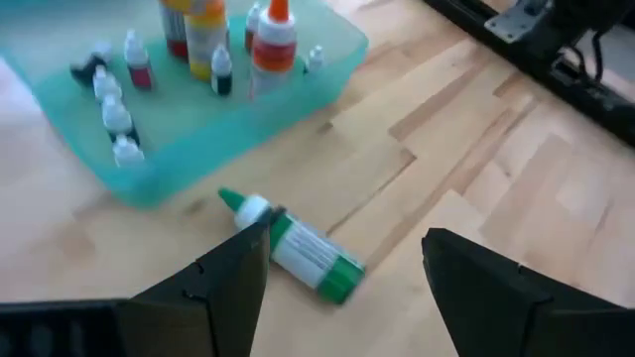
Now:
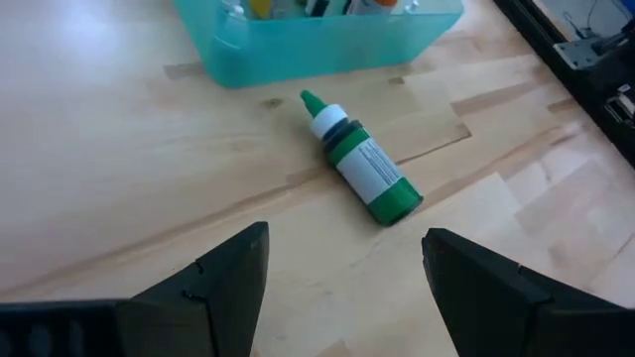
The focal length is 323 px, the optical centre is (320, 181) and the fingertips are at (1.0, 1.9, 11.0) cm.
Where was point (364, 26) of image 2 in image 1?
[273, 100]
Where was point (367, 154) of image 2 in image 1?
[295, 243]
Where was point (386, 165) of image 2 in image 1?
[317, 249]
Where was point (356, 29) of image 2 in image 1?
[265, 105]
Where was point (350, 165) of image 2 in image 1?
[282, 255]
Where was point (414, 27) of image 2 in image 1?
[325, 78]
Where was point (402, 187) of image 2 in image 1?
[340, 266]
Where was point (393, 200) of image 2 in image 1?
[333, 286]
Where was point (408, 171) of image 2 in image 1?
[354, 226]
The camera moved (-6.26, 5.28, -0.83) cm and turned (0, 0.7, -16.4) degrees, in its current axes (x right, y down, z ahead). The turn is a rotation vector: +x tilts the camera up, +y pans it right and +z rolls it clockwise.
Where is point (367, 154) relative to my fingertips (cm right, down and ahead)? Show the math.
Same point in image 1: (295, 243)
Lens distortion: small
Without the rotation = (295, 243) rotated by (0, -0.7, 16.4) degrees = (275, 233)
Parallax in x = 275 - 367 = -92 px
Pixels from centre = 275 - 320 = -45 px
Depth = (focal length · move right - pixels from centre · move ahead) / parallax = (323 · (-6.26) - (-45) · (-0.83)) / (-92) = (-2021.98 - 37.35) / (-92) = -2059.33 / (-92) = 22.4 cm
Right of the camera = (x - centre x) · depth / focal length = (367 - 320) · 22.4 / 323 = 3.3 cm
Down from the camera = (y - centre y) · depth / focal length = (154 - 181) · 22.4 / 323 = -1.9 cm
From the fingertips = (right, down, depth) - fingertips = (3.3, -1.9, 22.4) - (1.0, 1.9, 11.0) = (2.3, -3.8, 11.4) cm
Between the fingers? no
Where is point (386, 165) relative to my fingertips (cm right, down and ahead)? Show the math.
Same point in image 1: (317, 249)
Lens distortion: small
Without the rotation = (317, 249) rotated by (0, -0.7, 16.4) degrees = (294, 245)
Parallax in x = 294 - 386 = -92 px
Pixels from centre = 294 - 320 = -26 px
Depth = (focal length · move right - pixels from centre · move ahead) / parallax = (323 · (-6.26) - (-26) · (-0.83)) / (-92) = (-2021.98 - 21.58) / (-92) = -2043.56 / (-92) = 22.2 cm
Right of the camera = (x - centre x) · depth / focal length = (386 - 320) · 22.2 / 323 = 4.5 cm
Down from the camera = (y - centre y) · depth / focal length = (165 - 181) · 22.2 / 323 = -1.1 cm
From the fingertips = (right, down, depth) - fingertips = (4.5, -1.1, 22.2) - (1.0, 1.9, 11.0) = (3.5, -3.0, 11.2) cm
Between the fingers? no
